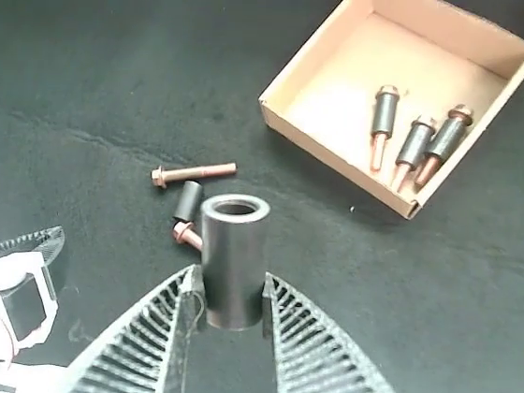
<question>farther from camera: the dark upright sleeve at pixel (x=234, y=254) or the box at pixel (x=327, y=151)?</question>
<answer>the box</answer>
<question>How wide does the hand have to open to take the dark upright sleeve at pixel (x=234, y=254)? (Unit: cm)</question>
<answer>~1.9 cm</answer>
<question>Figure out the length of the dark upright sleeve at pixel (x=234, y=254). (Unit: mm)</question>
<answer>~41 mm</answer>
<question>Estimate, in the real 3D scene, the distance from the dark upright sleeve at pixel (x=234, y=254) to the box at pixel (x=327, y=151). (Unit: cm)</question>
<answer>~24.3 cm</answer>
